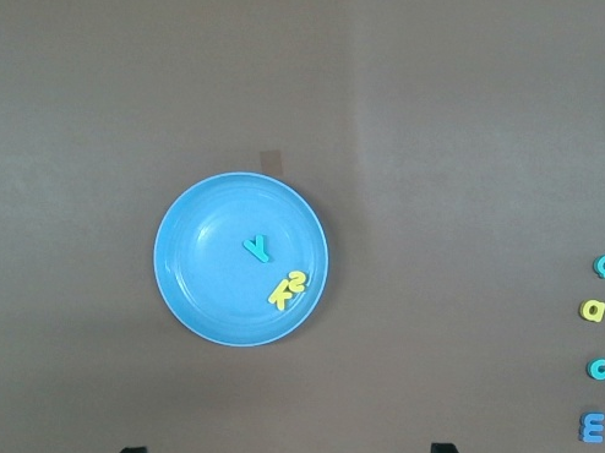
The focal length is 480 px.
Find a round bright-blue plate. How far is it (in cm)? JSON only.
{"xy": [207, 294], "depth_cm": 56.1}
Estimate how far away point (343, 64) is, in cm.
54.4
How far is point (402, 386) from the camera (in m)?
0.573
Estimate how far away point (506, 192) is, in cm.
55.6
